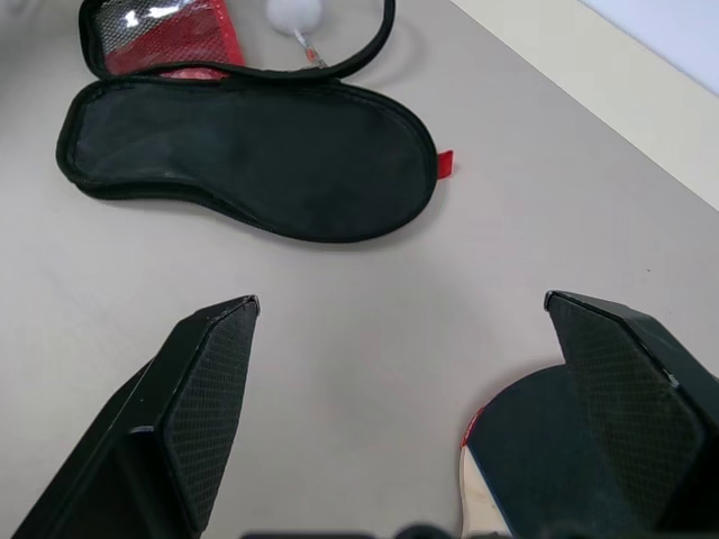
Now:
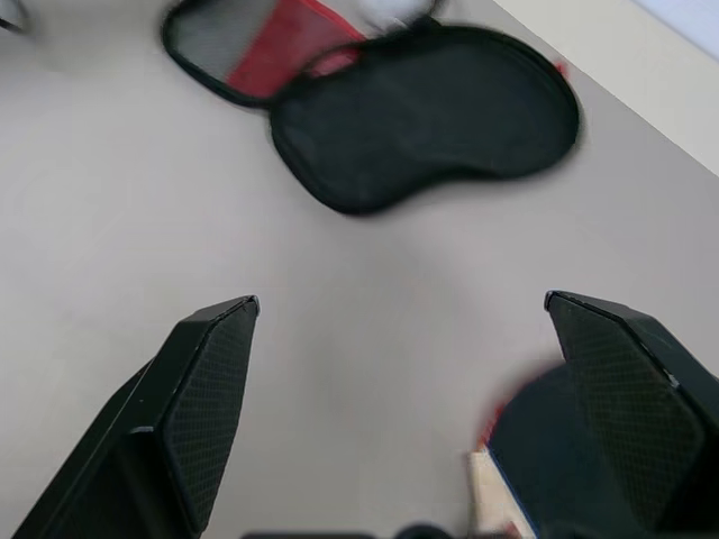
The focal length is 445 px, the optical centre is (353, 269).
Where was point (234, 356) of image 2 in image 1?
on the gripper
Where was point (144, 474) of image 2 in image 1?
on the gripper
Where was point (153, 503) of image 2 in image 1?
on the gripper
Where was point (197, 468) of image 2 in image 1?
on the gripper
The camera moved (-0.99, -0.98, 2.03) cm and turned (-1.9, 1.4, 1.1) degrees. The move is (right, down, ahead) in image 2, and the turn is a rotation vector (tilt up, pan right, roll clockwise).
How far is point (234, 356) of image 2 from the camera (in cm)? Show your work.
Same point in image 1: it moves with the camera, so can't triangulate
Depth by eye ~ 8.7 cm
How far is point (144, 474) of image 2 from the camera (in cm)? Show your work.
Same point in image 1: it moves with the camera, so can't triangulate
Depth by eye ~ 6.1 cm
